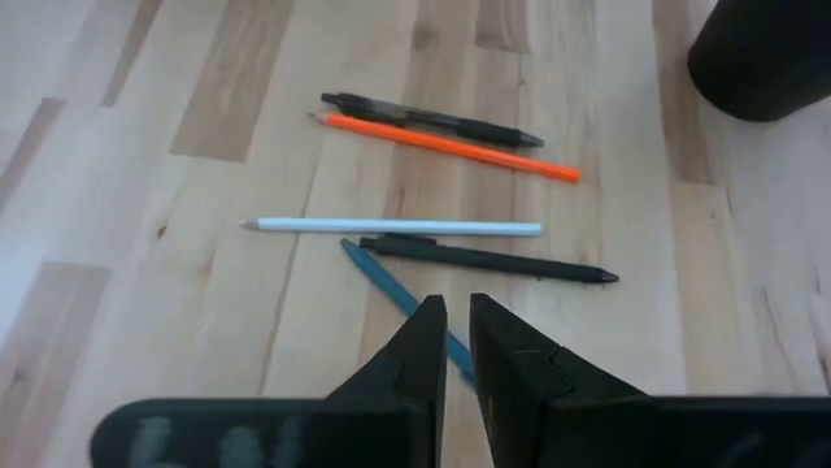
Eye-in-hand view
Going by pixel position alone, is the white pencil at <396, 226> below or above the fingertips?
In the image, the white pencil at <396, 226> is above the fingertips.
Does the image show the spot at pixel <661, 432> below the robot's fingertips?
Yep.
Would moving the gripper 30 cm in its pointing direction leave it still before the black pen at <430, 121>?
Nope
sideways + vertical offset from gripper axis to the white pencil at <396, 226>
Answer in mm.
The in-plane displacement from the gripper axis to the white pencil at <396, 226> amounts to 22 mm to the left and 24 mm down.
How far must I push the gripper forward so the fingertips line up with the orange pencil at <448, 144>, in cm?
Estimated 17.0 cm.
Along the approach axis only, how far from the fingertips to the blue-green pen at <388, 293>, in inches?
Something like 4.2 in.
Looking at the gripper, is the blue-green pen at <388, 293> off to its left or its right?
Hmm, left.
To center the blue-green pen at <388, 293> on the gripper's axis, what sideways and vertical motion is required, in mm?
To line the gripper up with the blue-green pen at <388, 293> in its own frame, it should move 26 mm to the left and 53 mm down.
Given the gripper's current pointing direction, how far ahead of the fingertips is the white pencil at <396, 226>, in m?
Around 0.132 m to go.
